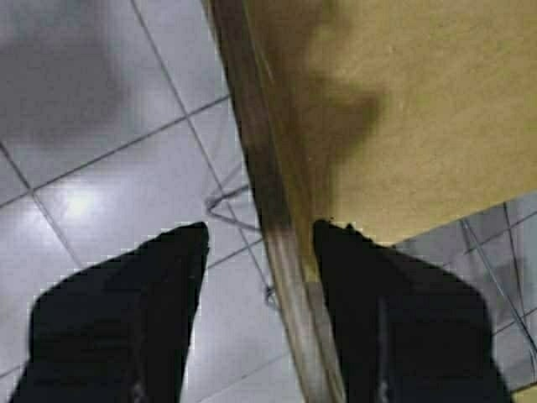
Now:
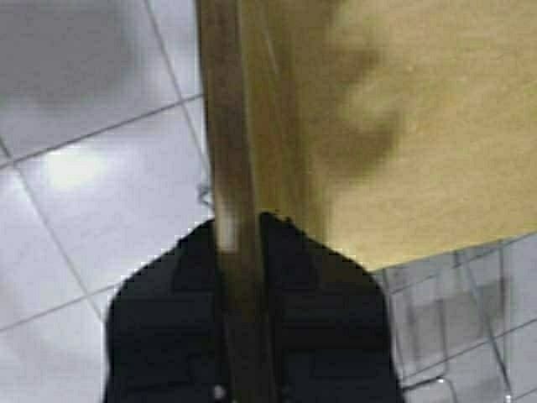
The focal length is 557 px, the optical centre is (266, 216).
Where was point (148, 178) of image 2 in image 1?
[160, 193]
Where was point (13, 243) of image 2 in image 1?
[36, 271]
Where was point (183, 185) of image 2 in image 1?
[195, 197]
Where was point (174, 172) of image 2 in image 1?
[185, 185]
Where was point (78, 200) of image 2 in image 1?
[96, 222]
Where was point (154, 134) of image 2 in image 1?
[163, 150]
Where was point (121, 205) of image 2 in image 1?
[137, 222]
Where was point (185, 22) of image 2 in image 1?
[181, 39]
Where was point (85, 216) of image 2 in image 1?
[103, 237]
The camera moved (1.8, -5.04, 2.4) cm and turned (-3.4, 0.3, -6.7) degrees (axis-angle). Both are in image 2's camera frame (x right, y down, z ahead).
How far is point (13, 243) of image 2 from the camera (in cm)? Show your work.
In image 1: (36, 271)
Lens distortion: small
Corrected for the turn = (36, 271) rotated by (3.4, -0.3, 6.7) degrees = (30, 211)
Shift in y = 211 - 243 = -32 px
Pixels from centre = 211 - 216 = -5 px
Depth = (focal length × move down - pixels from centre × move ahead) / shift = (557 × (-5.04) - (-5) × 2.4) / (-32) = (-2807.28 - (-12)) / (-32) = -2795.28 / (-32) = 87.4 cm
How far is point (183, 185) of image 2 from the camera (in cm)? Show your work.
In image 1: (195, 197)
Lens distortion: small
Corrected for the turn = (195, 197) rotated by (3.4, -0.3, 6.7) degrees = (196, 155)
Shift in y = 155 - 185 = -30 px
Pixels from centre = 155 - 216 = -61 px
Depth = (focal length × move down - pixels from centre × move ahead) / shift = (557 × (-5.04) - (-61) × 2.4) / (-30) = (-2807.28 - (-146.4)) / (-30) = -2660.88 / (-30) = 88.7 cm
